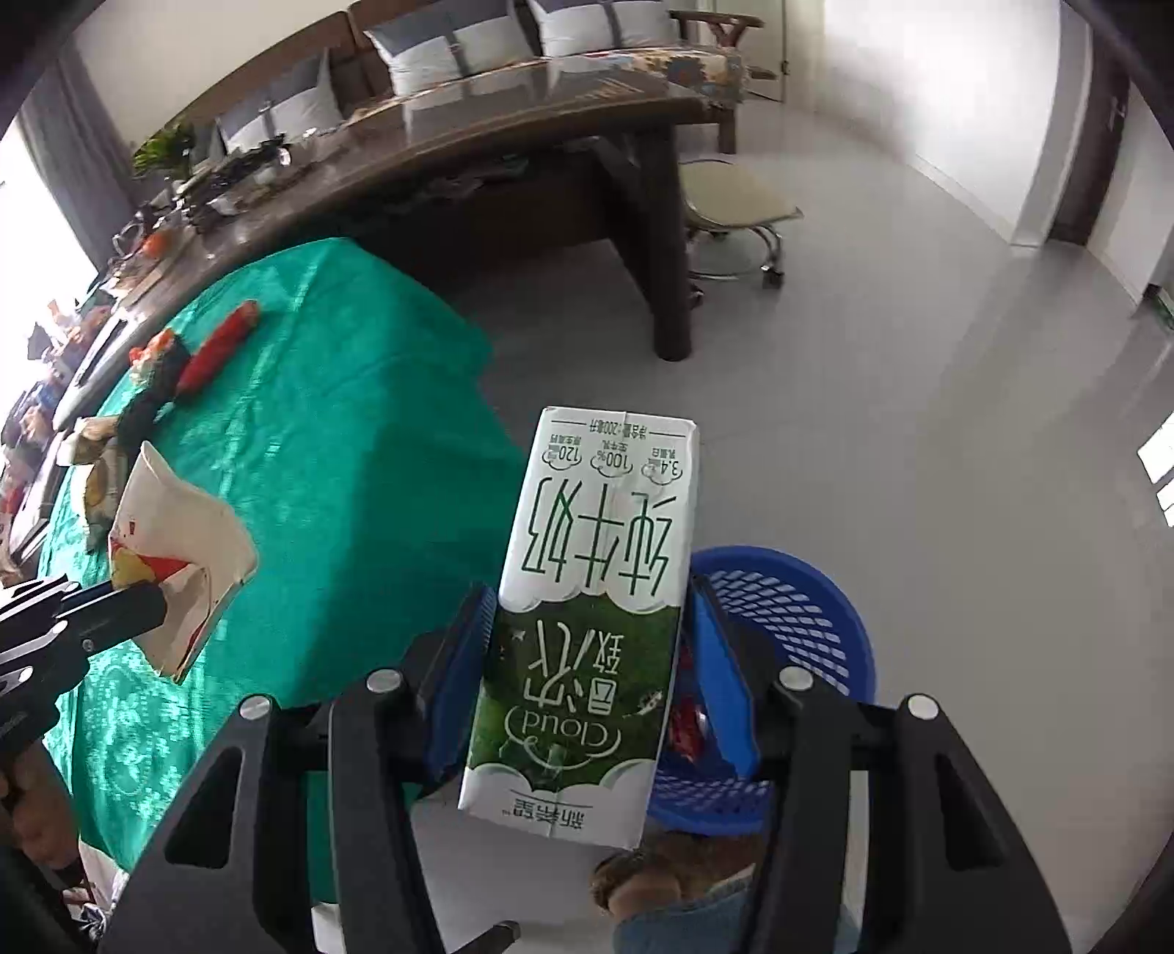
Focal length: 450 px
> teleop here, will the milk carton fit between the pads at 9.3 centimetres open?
Yes.
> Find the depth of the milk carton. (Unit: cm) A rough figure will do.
Looks like 10 centimetres.
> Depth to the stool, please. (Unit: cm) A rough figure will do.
The stool sits about 74 centimetres away.
